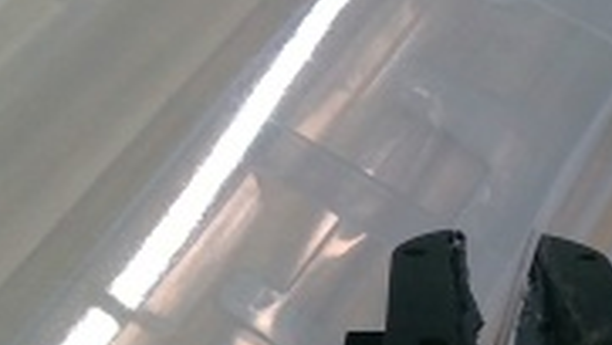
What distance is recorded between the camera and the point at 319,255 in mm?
288

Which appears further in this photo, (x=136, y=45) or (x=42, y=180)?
(x=136, y=45)

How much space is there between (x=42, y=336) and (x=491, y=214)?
6.92 inches

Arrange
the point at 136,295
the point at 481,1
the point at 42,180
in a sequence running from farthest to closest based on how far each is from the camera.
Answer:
the point at 481,1, the point at 42,180, the point at 136,295

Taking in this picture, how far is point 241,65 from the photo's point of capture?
33.2 centimetres

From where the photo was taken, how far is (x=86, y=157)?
12.49 inches

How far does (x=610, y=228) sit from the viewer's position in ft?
0.926

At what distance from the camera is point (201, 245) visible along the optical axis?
11.60 inches

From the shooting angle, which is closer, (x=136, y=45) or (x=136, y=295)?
(x=136, y=295)

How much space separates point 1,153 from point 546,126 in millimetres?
223

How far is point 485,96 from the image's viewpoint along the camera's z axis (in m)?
0.315

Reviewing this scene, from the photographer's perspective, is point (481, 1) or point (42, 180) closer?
point (42, 180)

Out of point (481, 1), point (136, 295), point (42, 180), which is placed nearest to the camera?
point (136, 295)

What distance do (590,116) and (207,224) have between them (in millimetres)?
166

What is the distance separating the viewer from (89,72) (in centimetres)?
33.6

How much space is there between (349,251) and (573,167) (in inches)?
3.95

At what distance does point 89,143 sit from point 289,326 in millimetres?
114

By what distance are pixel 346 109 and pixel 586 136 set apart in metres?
0.103

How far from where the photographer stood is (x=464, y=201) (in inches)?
11.54

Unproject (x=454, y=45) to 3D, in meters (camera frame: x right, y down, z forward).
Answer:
(0.067, -0.056, 0.328)

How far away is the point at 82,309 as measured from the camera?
287 millimetres

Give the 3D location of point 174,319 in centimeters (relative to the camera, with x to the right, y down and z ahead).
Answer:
(-4.8, 5.5, 28.2)

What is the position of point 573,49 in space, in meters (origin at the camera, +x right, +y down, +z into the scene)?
(0.120, -0.056, 0.323)
